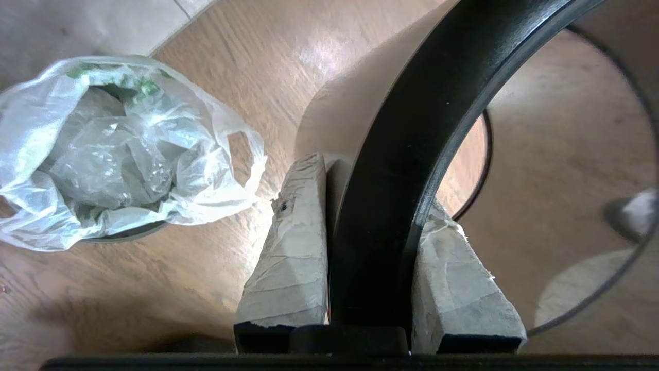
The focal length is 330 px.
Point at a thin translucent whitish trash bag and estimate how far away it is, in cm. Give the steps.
Pixel: (115, 130)
Endpoints: (106, 56), (138, 226)
Size in the image = √((138 − 106)² + (226 − 56)²) = 173 px
True size ≈ 19.2 cm
Depth = focal length × true size ÷ size in the image = 330 × 19.2 ÷ 173 = 36.6 cm
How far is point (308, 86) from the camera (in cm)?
82.1
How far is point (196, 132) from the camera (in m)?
0.392
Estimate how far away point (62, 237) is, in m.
0.356
